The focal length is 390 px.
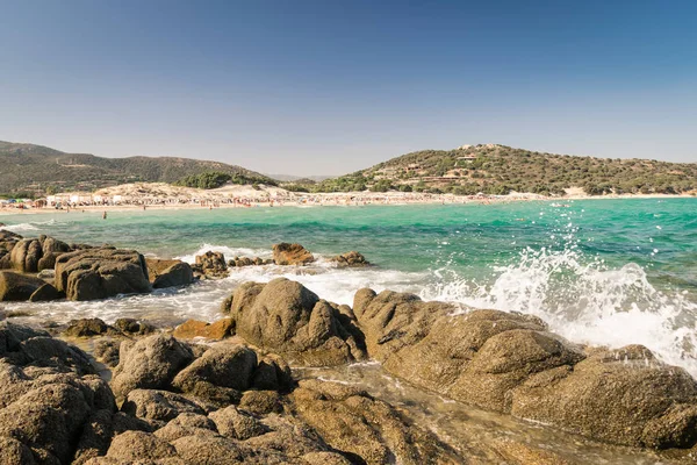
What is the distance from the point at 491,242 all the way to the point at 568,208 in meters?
56.9

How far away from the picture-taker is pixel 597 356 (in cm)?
791

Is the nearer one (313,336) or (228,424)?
(228,424)

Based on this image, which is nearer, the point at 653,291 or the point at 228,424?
the point at 228,424

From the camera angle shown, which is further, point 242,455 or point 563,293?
point 563,293

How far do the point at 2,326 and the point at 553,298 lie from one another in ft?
53.8

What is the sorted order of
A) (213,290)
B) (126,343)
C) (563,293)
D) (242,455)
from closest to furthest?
(242,455) → (126,343) → (563,293) → (213,290)

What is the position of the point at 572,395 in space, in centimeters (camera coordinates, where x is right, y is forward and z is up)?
(421, 727, -307)

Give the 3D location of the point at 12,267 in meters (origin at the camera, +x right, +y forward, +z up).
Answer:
(-18.85, 21.66, -1.99)

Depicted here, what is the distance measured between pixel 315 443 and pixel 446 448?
2619mm

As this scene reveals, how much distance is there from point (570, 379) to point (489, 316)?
226 cm

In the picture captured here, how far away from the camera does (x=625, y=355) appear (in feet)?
25.6

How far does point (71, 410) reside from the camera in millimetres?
4367

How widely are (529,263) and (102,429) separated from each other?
23671 millimetres

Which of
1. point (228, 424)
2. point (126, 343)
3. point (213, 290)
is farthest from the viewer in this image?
point (213, 290)

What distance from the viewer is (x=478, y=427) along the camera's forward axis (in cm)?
718

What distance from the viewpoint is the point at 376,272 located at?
21859 mm

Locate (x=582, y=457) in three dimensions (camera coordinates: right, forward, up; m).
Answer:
(3.90, 6.45, -3.75)

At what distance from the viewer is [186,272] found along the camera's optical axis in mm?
19844

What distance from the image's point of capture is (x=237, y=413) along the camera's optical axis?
5305mm

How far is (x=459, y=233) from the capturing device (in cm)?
3934

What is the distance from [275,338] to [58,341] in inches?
194

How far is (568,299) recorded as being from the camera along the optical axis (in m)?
14.9
